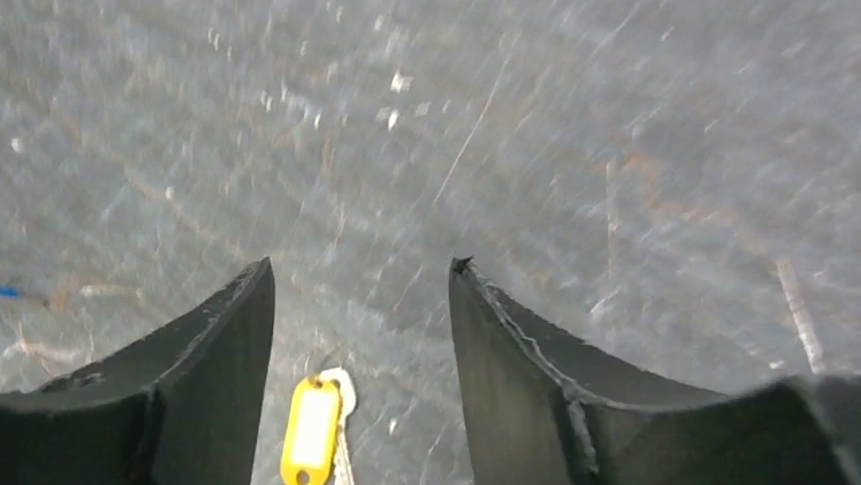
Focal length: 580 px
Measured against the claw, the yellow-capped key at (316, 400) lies left.
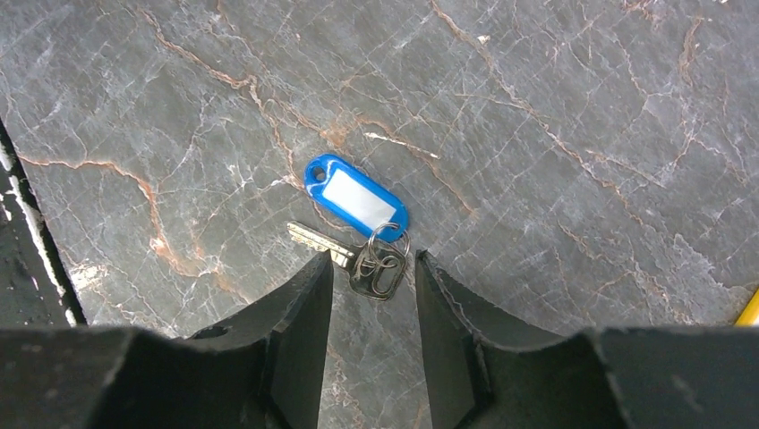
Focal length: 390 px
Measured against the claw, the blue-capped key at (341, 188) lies left.
